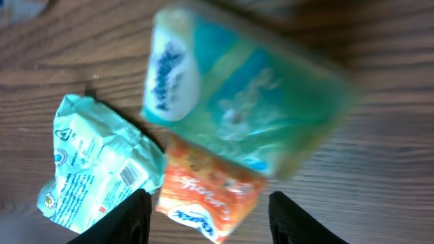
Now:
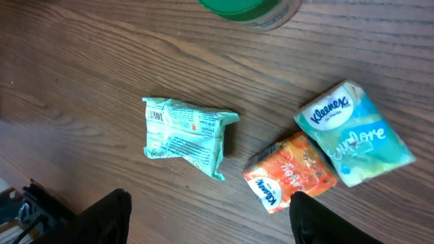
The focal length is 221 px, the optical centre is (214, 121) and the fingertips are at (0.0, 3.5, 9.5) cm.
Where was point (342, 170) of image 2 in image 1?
[255, 166]
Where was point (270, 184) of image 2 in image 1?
[193, 210]
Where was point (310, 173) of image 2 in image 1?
[220, 187]
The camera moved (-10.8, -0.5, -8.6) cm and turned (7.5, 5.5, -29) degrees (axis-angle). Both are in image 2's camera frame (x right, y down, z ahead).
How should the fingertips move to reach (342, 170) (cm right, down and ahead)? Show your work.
In image 1: (255, 166)
Lens distortion: small
Without the rotation = (255, 166) rotated by (-7.5, -5.5, 29) degrees = (200, 205)
Shift in x = 200 − 342 = -142 px
Pixels from centre = 200 − 214 = -14 px
Depth = (focal length × move right − pixels from centre × move ahead) ÷ shift = (221 × (-10.8) − (-14) × (-8.6)) ÷ (-142) = (-2386.8 − 120.4) ÷ (-142) = -2507.2 ÷ (-142) = 17.7 cm
Right of the camera = (x − centre x) × depth ÷ focal length = (342 − 214) × 17.7 ÷ 221 = 10.3 cm
Down from the camera = (y − centre y) × depth ÷ focal length = (170 − 121) × 17.7 ÷ 221 = 3.9 cm
From the fingertips = (right, down, depth) − fingertips = (10.3, 3.9, 17.7) − (0.0, 3.5, 9.5) = (10.3, 0.4, 8.2) cm
Would the fingertips close on that exact spot? no
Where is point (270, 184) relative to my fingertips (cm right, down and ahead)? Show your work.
In image 1: (193, 210)
Lens distortion: small
Without the rotation = (193, 210) rotated by (-7.5, -5.5, 29) degrees = (118, 218)
Shift in x = 118 − 270 = -152 px
Pixels from centre = 118 − 214 = -96 px
Depth = (focal length × move right − pixels from centre × move ahead) ÷ shift = (221 × (-10.8) − (-96) × (-8.6)) ÷ (-152) = (-2386.8 − 825.6) ÷ (-152) = -3212.4 ÷ (-152) = 21.1 cm
Right of the camera = (x − centre x) × depth ÷ focal length = (270 − 214) × 21.1 ÷ 221 = 5.3 cm
Down from the camera = (y − centre y) × depth ÷ focal length = (184 − 121) × 21.1 ÷ 221 = 6.0 cm
From the fingertips = (right, down, depth) − fingertips = (5.3, 6.0, 21.1) − (0.0, 3.5, 9.5) = (5.3, 2.5, 11.6) cm
Would the fingertips close on that exact spot? no
